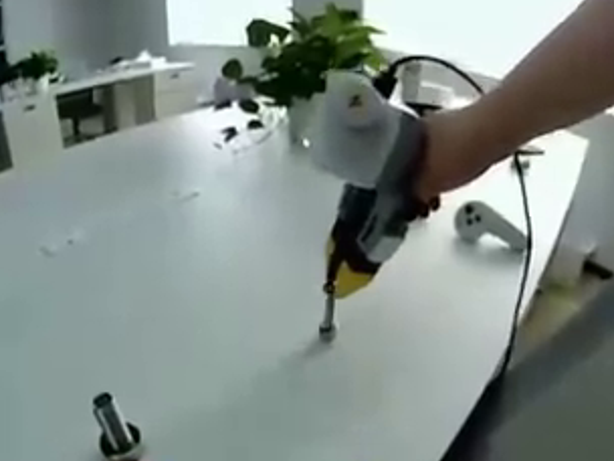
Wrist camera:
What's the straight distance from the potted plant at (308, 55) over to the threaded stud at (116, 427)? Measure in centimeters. about 93.0 centimeters
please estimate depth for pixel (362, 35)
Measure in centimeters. about 101.3 centimeters
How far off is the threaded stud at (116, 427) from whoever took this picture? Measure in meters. about 0.270 meters
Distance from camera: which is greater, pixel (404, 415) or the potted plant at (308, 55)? the potted plant at (308, 55)
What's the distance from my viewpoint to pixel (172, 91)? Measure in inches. about 125.9 inches
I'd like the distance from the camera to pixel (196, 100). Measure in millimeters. about 3412 millimeters
